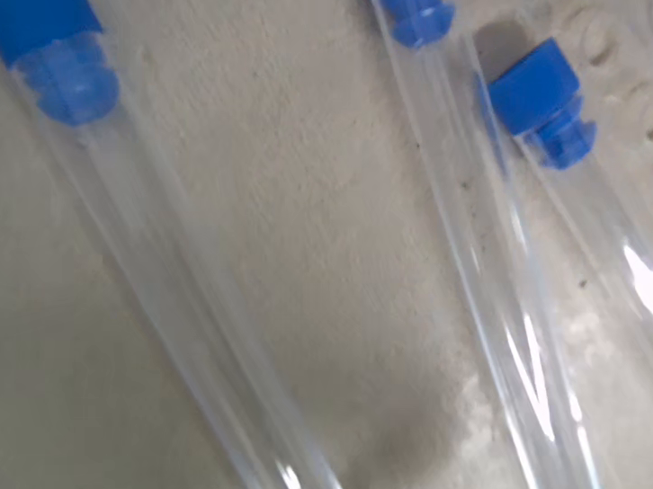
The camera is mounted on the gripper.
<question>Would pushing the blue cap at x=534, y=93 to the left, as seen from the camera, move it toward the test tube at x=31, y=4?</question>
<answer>Yes</answer>
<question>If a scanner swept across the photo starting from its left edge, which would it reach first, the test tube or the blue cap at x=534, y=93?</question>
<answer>The test tube</answer>
